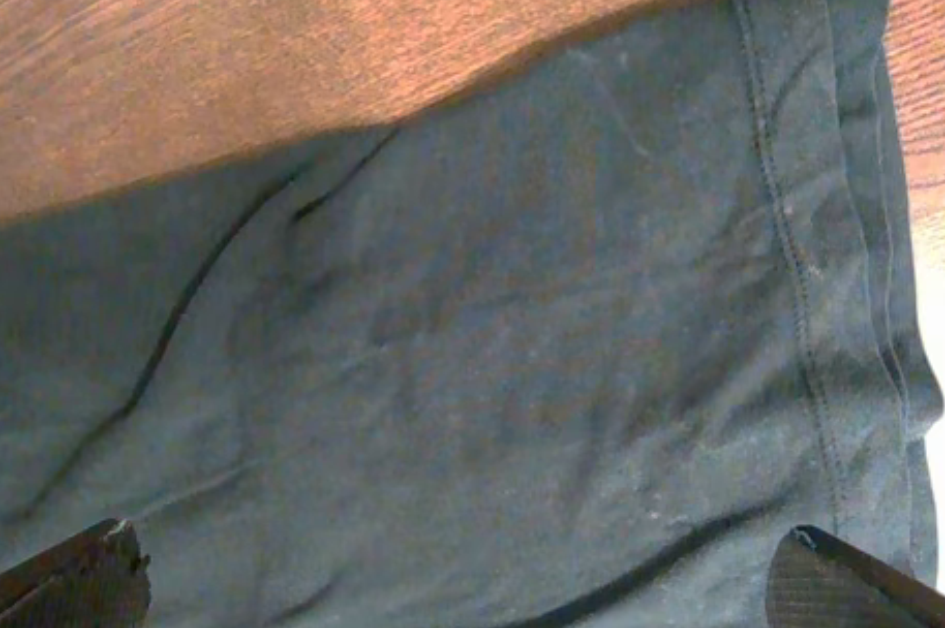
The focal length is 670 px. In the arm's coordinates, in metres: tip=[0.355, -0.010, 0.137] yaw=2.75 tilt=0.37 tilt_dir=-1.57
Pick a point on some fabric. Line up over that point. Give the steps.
Fabric: pixel (466, 364)
Going straight down, the gripper lands at: (520, 373)
Error right in the image ≈ -0.019 m
Error up in the image ≈ 0.002 m
Image right, in the arm's axes = (cos(yaw), sin(yaw)) = (cos(2.75), sin(2.75)) = (-0.924, 0.382)
Image up, in the arm's axes = (-sin(yaw), cos(yaw)) = (-0.382, -0.924)
Move = error right × image right + error up × image up = -0.019 × (-0.924, 0.382) + 0.002 × (-0.382, -0.924) = (0.017, -0.009) m
New position = tip + move = (0.355, -0.010) + (0.017, -0.009) = (0.372, -0.019) m
Distance to move = √(0.017² + (-0.009)²) = 0.019 m
Lined up already (within 0.02 m)? 0.019 < 0.02, so yes
